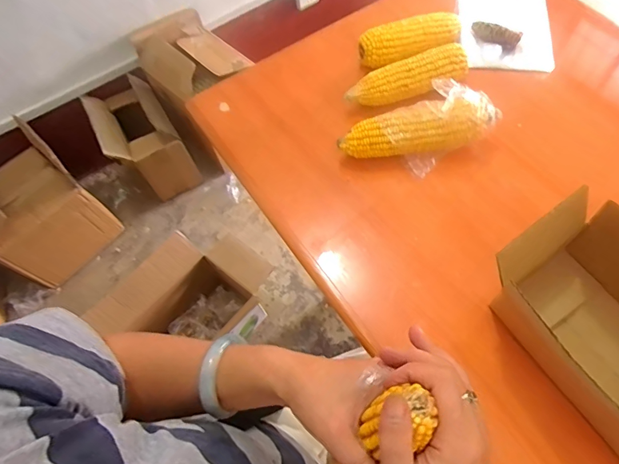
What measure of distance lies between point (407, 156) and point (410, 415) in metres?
0.35

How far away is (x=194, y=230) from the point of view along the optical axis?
1.33 meters

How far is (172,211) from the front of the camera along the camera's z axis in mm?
1353

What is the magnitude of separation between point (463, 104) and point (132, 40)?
1.03 meters

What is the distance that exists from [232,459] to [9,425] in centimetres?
14.0

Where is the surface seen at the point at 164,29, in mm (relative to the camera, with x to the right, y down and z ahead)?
(-394, -559, 1177)

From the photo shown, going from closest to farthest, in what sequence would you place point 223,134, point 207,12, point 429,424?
point 429,424, point 223,134, point 207,12

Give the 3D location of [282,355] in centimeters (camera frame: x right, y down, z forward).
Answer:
(-2.1, 10.1, 34.0)

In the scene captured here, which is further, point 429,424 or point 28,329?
point 28,329

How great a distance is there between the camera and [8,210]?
1.18 metres

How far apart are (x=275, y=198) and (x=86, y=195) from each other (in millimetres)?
864

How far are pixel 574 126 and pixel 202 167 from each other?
1070mm

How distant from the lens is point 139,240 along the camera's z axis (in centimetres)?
134.0

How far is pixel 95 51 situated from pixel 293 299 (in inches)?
34.54

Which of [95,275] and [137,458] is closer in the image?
[137,458]

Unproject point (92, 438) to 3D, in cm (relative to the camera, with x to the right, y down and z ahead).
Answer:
(-11.6, 11.1, 23.5)

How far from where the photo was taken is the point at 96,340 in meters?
0.34

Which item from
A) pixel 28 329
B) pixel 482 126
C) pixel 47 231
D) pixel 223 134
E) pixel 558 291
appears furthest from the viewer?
pixel 47 231

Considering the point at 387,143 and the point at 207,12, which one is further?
the point at 207,12

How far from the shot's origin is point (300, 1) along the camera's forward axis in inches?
56.19

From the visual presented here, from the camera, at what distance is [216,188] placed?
1.38 meters

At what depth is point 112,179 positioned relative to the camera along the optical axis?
4.787 feet

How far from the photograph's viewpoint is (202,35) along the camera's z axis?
119.3 cm
